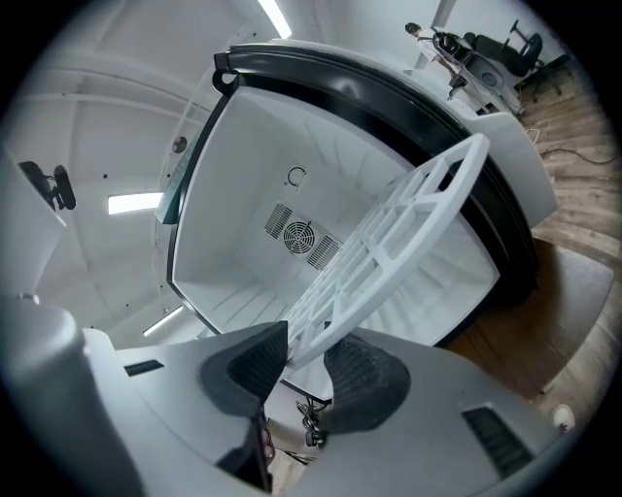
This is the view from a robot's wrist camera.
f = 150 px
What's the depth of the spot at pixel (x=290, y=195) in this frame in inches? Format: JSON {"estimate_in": 13.7}
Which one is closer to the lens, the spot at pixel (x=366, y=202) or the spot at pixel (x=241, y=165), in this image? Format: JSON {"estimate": "spot at pixel (x=241, y=165)"}
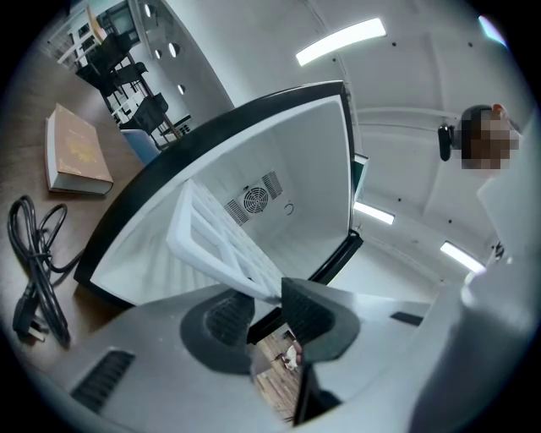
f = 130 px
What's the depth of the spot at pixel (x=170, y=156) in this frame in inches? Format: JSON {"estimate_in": 3.2}
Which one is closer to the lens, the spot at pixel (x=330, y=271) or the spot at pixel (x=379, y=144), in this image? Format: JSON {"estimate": "spot at pixel (x=330, y=271)"}
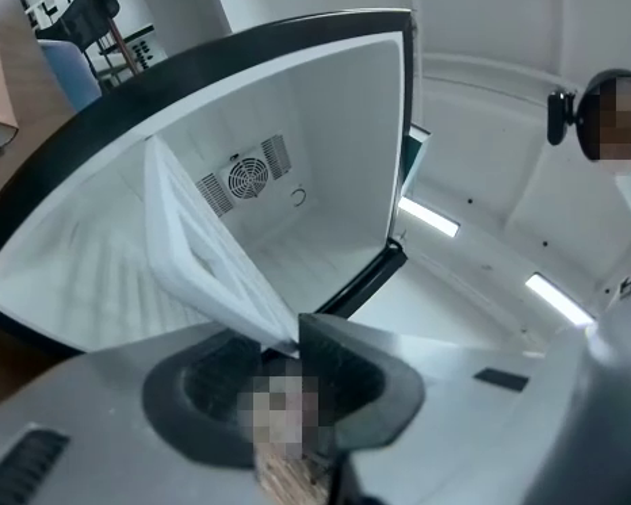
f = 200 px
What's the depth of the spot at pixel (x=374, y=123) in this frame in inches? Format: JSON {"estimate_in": 9.2}
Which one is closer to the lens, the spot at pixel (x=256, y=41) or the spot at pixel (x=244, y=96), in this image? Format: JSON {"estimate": "spot at pixel (x=256, y=41)"}
